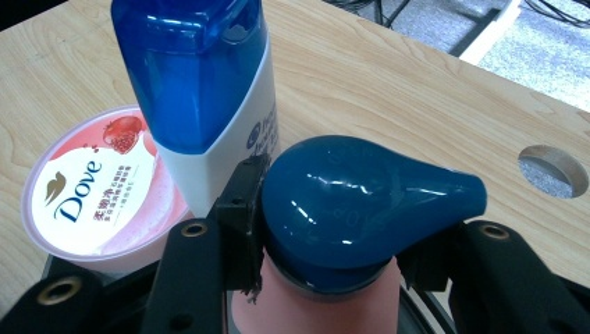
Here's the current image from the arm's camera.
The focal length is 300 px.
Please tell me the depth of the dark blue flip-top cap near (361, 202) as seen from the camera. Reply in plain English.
About 0.068 metres.

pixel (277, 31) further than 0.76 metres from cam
no

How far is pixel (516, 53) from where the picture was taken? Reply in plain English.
It's 1.224 metres away.

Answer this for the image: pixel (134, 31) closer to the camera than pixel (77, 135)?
yes

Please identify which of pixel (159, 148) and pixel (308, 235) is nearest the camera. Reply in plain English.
Going with pixel (308, 235).

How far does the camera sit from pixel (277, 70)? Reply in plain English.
About 0.309 metres.

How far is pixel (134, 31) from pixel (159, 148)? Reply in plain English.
Best guess: 0.036 metres.

